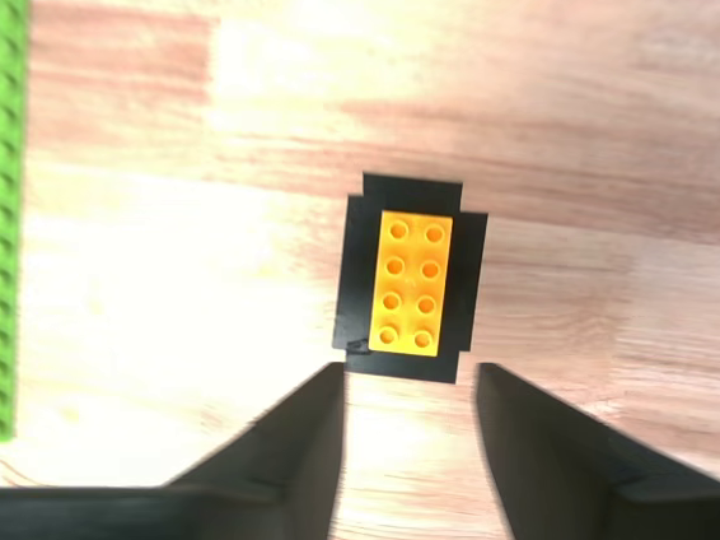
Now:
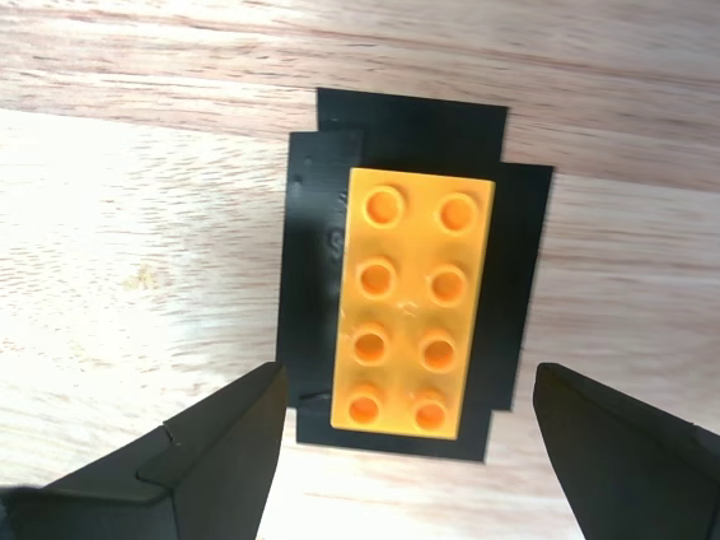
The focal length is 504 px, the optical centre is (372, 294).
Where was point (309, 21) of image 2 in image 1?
[359, 139]
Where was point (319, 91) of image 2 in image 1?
[364, 174]
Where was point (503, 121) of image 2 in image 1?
[460, 190]
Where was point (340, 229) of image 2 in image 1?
[375, 243]
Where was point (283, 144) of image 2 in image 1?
[344, 201]
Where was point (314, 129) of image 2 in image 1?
[361, 193]
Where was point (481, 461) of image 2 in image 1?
[453, 383]
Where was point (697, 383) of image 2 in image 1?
[575, 334]
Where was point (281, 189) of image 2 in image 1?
[342, 224]
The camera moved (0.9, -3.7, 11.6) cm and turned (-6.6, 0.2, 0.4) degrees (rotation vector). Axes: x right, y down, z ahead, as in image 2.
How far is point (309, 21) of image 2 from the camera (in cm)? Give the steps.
Match in image 1: (359, 139)
Lens distortion: small
Corrected for the turn = (359, 139) rotated by (6.6, -0.2, -0.4) degrees = (355, 73)
Shift in y = 73 - 21 = 52 px
Pixels from centre = 73 - 294 = -221 px
Depth = (focal length * move down - pixels from centre * move ahead) / shift = (504 * (-3.7) - (-221) * 11.6) / 52 = (-1864.8 - (-2563.6)) / 52 = 698.8 / 52 = 13.4 cm
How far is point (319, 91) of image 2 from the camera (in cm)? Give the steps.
Match in image 1: (364, 174)
Lens distortion: small
Corrected for the turn = (364, 174) rotated by (6.6, -0.2, -0.4) degrees = (361, 111)
Shift in x = 361 - 319 = 42 px
Pixels from centre = 361 - 372 = -11 px
Depth = (focal length * move right - pixels from centre * move ahead) / shift = (504 * 0.9 - (-11) * 11.6) / 42 = (453.6 - (-127.6)) / 42 = 581.2 / 42 = 13.8 cm
